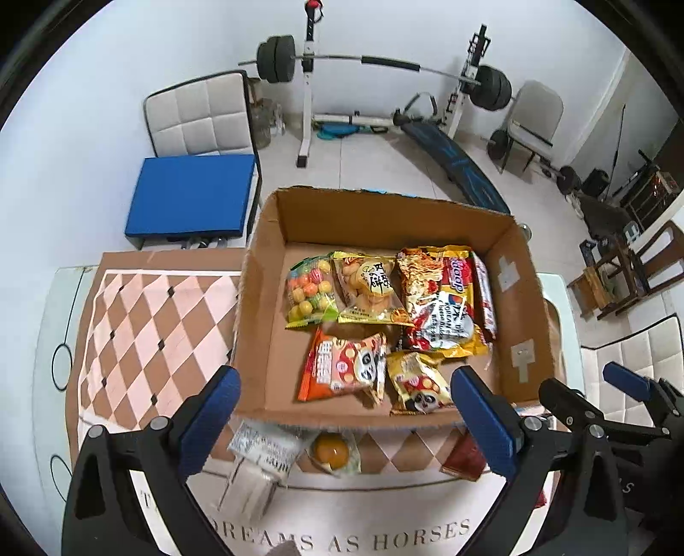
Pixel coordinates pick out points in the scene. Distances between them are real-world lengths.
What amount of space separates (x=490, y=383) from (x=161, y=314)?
0.485 m

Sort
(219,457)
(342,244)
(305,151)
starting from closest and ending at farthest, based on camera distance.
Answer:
(219,457) → (342,244) → (305,151)

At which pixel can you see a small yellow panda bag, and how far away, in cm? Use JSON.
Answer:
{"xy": [417, 381], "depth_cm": 26.8}

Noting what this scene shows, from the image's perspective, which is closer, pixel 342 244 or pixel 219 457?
pixel 219 457

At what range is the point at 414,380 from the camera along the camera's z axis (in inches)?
10.58

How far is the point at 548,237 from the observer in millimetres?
1430

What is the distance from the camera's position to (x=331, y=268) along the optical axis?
1.152 ft

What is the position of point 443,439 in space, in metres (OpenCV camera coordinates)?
(0.126, 0.190, 0.279)

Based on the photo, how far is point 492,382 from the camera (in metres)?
0.306

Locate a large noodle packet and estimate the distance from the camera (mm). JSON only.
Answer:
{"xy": [443, 300], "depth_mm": 310}

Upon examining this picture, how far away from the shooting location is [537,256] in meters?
1.339

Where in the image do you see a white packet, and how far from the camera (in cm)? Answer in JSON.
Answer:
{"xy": [256, 462], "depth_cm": 23.6}

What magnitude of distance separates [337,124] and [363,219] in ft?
5.563

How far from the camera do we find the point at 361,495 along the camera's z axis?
0.808 ft

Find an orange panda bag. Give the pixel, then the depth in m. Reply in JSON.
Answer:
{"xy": [342, 364], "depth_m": 0.271}

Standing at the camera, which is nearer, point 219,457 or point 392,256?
point 219,457

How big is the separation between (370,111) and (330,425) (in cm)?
199.0

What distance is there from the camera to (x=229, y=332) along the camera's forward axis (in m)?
0.323

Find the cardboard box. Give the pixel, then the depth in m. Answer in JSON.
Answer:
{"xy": [260, 300], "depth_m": 0.275}

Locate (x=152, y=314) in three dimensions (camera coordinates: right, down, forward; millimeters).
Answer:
(-294, 35, 320)

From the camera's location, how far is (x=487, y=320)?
1.008 feet

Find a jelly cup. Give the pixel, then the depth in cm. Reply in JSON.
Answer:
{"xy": [331, 447], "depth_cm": 25.3}

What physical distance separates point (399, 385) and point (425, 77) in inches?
75.82
